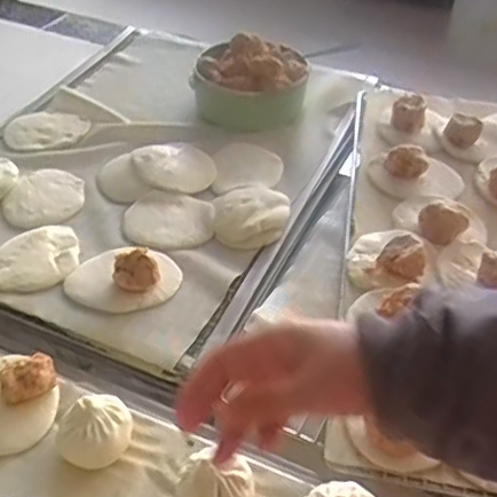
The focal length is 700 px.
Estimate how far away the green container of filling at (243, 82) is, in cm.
88.3
